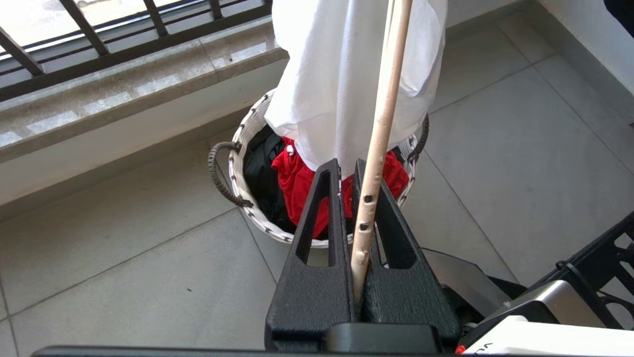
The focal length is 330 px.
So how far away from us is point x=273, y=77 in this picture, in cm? Close to 94.9 centimetres.
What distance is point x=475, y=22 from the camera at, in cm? 128.9 centimetres, roughly.
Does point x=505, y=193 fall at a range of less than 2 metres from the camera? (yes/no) yes
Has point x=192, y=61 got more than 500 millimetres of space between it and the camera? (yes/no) yes
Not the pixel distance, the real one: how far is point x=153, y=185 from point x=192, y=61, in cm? Somewhere around 39.7 centimetres.
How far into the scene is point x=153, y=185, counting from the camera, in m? 0.974 metres, roughly.
